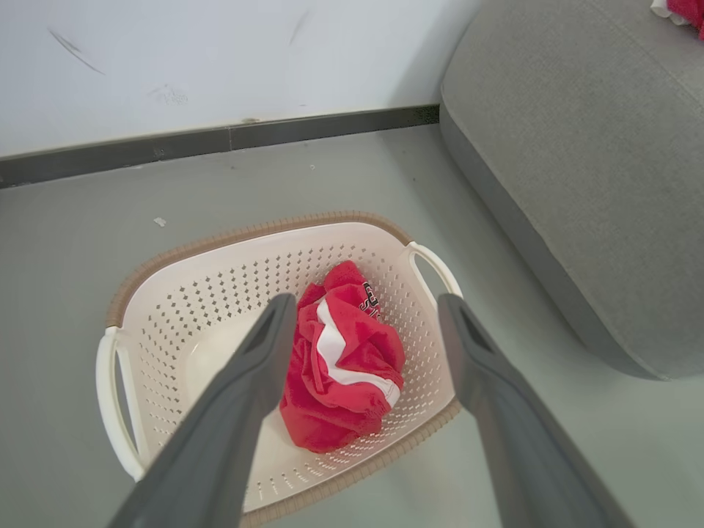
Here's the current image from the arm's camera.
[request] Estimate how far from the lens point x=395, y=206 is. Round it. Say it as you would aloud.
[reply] Sixty centimetres.
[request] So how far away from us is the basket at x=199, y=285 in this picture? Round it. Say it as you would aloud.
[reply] Thirty-six centimetres.
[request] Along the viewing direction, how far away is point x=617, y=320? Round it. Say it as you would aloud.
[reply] Forty-one centimetres.
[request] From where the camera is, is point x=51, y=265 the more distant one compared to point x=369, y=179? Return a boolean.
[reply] False
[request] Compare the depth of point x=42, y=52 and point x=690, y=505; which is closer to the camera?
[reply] Point x=42, y=52.
